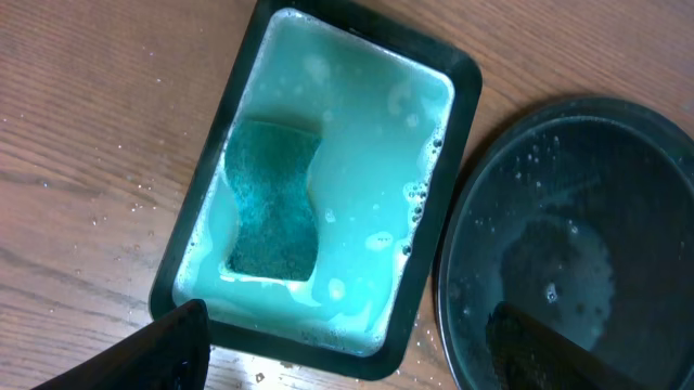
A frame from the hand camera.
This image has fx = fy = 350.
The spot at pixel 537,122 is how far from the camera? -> Approximately 33.5 centimeters
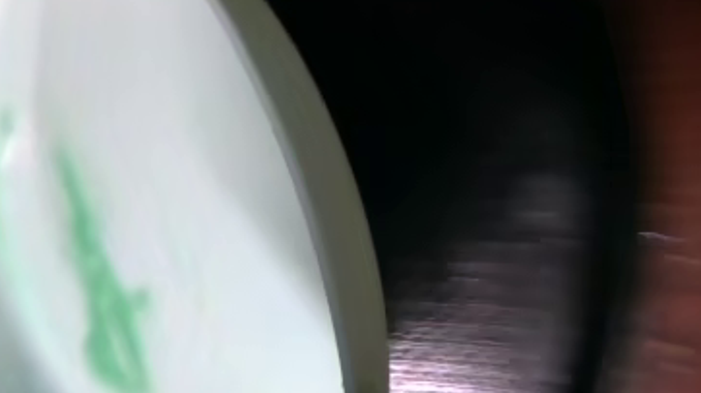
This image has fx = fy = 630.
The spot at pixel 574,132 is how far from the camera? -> Approximately 17.2 centimeters
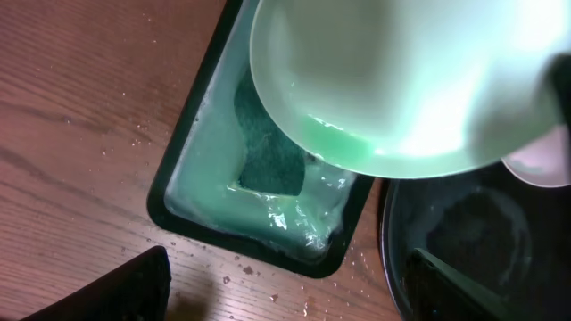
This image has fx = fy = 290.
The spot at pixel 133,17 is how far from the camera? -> Approximately 27.2 centimeters
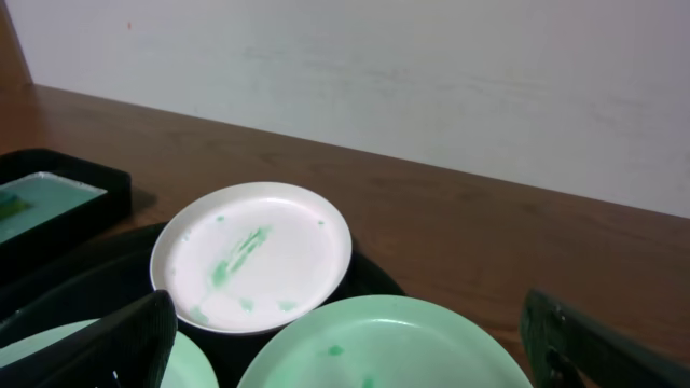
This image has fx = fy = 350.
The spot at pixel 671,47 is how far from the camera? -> Approximately 43.2 centimeters
